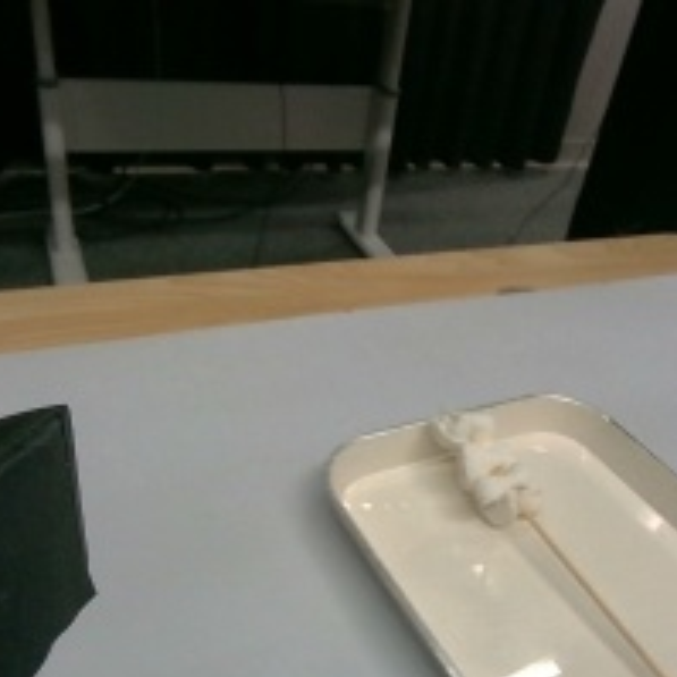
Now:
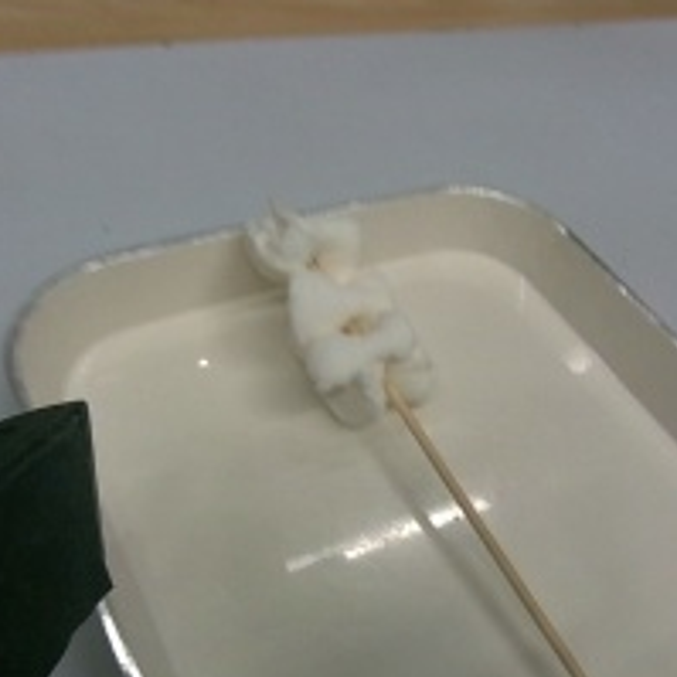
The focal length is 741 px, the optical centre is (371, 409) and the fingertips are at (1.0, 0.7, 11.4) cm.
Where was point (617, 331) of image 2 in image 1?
[644, 477]
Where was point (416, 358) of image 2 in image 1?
[533, 488]
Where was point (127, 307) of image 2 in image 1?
[369, 463]
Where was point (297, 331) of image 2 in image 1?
[469, 474]
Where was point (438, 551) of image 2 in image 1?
[556, 591]
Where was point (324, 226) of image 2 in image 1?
[476, 418]
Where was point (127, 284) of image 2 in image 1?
[373, 449]
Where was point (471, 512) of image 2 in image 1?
[574, 571]
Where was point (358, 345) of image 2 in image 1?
[502, 480]
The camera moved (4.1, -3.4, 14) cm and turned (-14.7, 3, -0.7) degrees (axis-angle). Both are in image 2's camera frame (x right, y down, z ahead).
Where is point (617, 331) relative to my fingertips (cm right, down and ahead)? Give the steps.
In image 1: (644, 477)
Lens distortion: small
Without the rotation = (644, 477) rotated by (14.7, -3, 0.7) degrees = (603, 289)
Disparity in y = 289 - 331 = -42 px
Pixels from centre = 289 - 409 = -120 px
Depth = (focal length * move down - pixels from centre * move ahead) / disparity = (741 * (-3.4) - (-120) * 14) / (-42) = (-2519.4 - (-1680)) / (-42) = -839.4 / (-42) = 20.0 cm
Right of the camera = (x - centre x) * depth / focal length = (617 - 371) * 20.0 / 741 = 6.6 cm
Down from the camera = (y - centre y) * depth / focal length = (331 - 409) * 20.0 / 741 = -2.1 cm
From the fingertips = (right, down, depth) - fingertips = (6.6, -2.1, 20.0) - (1.0, 0.7, 11.4) = (5.6, -2.8, 8.6) cm
Between the fingers? no
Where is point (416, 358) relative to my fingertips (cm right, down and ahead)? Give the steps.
In image 1: (533, 488)
Lens distortion: small
Without the rotation = (533, 488) rotated by (14.7, -3, 0.7) degrees = (494, 299)
Disparity in x = 494 - 416 = 78 px
Pixels from centre = 494 - 371 = 123 px
Depth = (focal length * move right - pixels from centre * move ahead) / disparity = (741 * 4.1 - 123 * 14) / 78 = (3038.1 - 1722) / 78 = 1316.1 / 78 = 16.9 cm
Right of the camera = (x - centre x) * depth / focal length = (416 - 371) * 16.9 / 741 = 1.0 cm
Down from the camera = (y - centre y) * depth / focal length = (358 - 409) * 16.9 / 741 = -1.2 cm
From the fingertips = (right, down, depth) - fingertips = (1.0, -1.2, 16.9) - (1.0, 0.7, 11.4) = (0.0, -1.9, 5.5) cm
Between the fingers? no
